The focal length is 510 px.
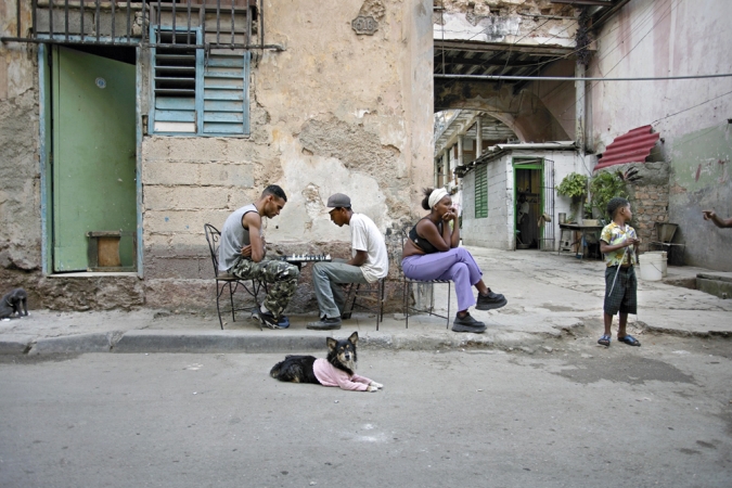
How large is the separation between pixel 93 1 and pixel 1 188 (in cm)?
230

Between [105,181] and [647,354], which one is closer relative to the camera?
[647,354]

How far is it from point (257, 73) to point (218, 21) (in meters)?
0.69

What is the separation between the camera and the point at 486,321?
5.57 metres

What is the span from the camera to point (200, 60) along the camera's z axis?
225 inches

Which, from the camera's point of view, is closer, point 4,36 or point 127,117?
point 4,36

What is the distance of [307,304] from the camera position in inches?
227

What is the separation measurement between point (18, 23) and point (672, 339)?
774 centimetres

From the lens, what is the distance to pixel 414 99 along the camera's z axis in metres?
5.90

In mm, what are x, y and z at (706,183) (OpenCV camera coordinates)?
(6863, -1213, 10180)

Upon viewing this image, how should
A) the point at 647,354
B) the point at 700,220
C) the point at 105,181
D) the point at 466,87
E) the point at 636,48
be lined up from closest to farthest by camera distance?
1. the point at 647,354
2. the point at 105,181
3. the point at 700,220
4. the point at 636,48
5. the point at 466,87

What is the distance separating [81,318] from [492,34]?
12899mm

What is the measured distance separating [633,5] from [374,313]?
1192 centimetres

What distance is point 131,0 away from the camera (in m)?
5.73

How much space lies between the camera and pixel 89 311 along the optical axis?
221 inches

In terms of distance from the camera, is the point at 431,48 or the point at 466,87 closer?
the point at 431,48

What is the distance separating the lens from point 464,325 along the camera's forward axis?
505 cm

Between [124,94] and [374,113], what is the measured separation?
3.42 m

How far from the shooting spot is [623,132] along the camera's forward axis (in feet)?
44.0

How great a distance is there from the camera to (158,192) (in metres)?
5.61

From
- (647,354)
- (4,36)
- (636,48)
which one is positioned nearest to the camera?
(647,354)

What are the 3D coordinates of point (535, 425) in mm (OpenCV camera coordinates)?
(960, 1030, 2865)

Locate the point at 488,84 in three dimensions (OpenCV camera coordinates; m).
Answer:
(4.38, -5.72, 18.05)
